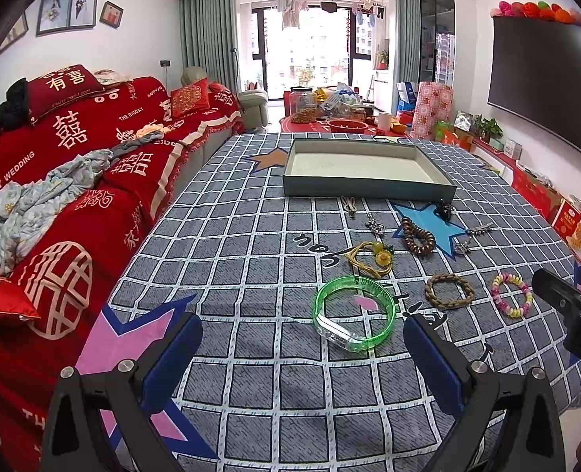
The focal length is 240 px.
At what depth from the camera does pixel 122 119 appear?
4.255 feet

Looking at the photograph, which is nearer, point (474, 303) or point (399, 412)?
point (399, 412)

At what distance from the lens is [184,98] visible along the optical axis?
1875mm

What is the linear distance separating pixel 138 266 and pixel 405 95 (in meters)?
3.49

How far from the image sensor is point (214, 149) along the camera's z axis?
1.82 metres

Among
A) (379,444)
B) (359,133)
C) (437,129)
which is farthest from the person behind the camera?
(437,129)

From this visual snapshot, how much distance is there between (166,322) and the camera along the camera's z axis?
204 millimetres

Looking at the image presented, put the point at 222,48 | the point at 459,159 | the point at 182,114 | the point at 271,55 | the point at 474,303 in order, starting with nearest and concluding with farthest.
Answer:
the point at 474,303, the point at 459,159, the point at 182,114, the point at 222,48, the point at 271,55

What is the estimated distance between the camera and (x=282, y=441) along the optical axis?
4.84 inches

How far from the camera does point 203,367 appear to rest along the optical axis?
0.17 metres

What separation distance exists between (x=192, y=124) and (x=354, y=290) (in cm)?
166.8

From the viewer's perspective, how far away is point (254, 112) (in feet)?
7.89

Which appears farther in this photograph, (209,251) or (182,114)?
(182,114)

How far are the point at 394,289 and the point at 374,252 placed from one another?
57 mm

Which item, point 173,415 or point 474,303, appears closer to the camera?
point 173,415

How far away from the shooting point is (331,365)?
6.70 inches

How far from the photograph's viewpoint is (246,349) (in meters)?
0.18

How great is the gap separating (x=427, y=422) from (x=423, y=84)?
9.971ft

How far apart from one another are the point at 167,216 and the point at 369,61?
519.1cm

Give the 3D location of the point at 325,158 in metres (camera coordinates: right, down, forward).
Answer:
(0.074, -0.167, 0.497)

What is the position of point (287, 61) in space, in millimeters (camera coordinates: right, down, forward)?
(-95, -3397, 3824)

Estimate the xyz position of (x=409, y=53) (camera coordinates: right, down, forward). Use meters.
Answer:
(1.640, -2.650, 2.429)

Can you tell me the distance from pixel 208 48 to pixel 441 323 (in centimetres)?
382.5
